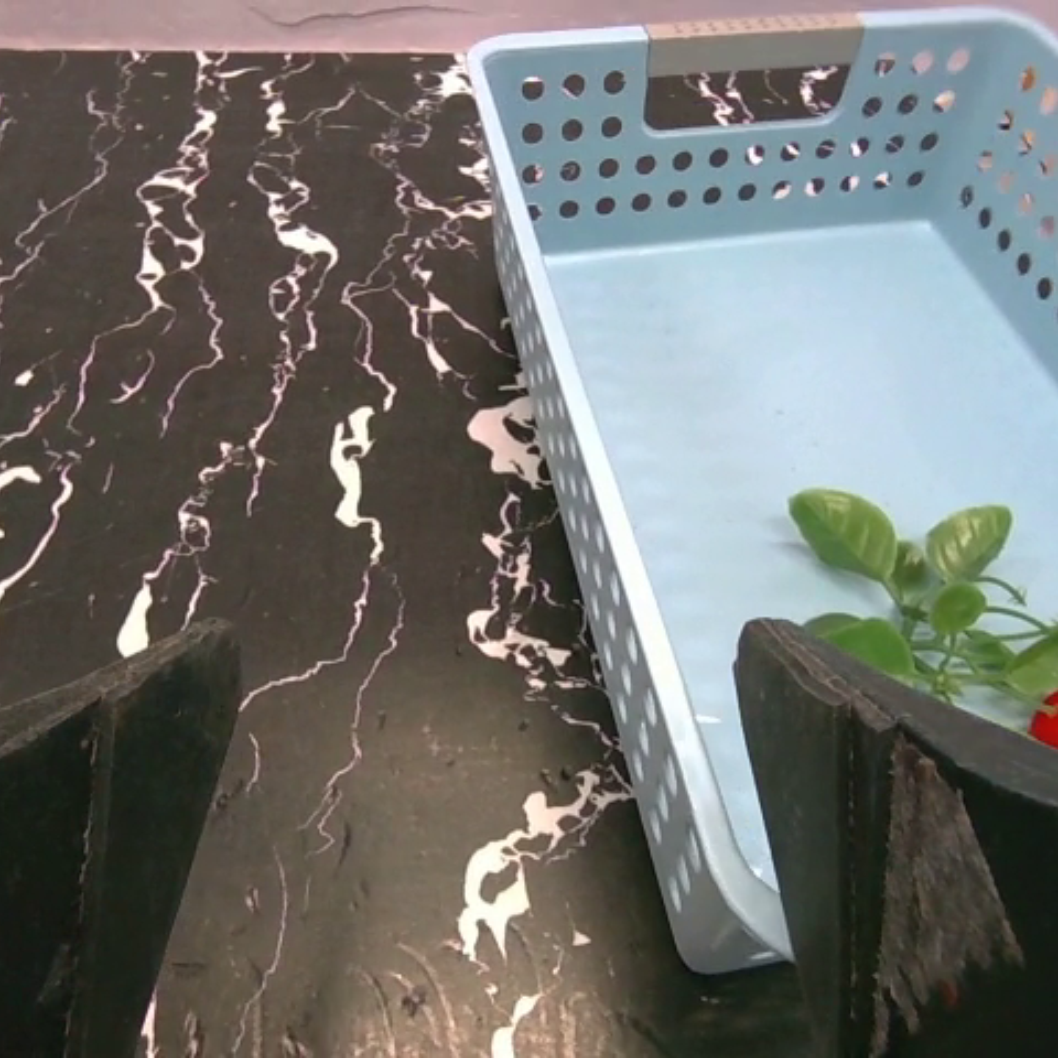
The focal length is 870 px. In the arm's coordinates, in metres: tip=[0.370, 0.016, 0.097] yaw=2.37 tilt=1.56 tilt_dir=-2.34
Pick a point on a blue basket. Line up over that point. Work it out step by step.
Blue basket: pixel (942, 296)
Going straight down, the gripper lands at: (490, 820)
Offset right in the image ~ 0.176 m
Offset up in the image ~ 0.206 m
Image right, in the arm's axes = (cos(yaw), sin(yaw)) = (cos(2.37), sin(2.37)) = (-0.717, 0.697)
Image up, in the arm's axes = (-sin(yaw), cos(yaw)) = (-0.697, -0.717)
Move = offset right * image right + offset up * image up = 0.176 * (-0.717, 0.697) + 0.206 * (-0.697, -0.717) = (-0.270, -0.025) m
Target = tip + move = (0.370, 0.016) + (-0.270, -0.025) = (0.100, -0.009) m
Length of the move = sqrt((-0.270)**2 + (-0.025)**2) = 0.271 m
Lined up before moving (within 0.02 m)? 0.271 >= 0.02, so no
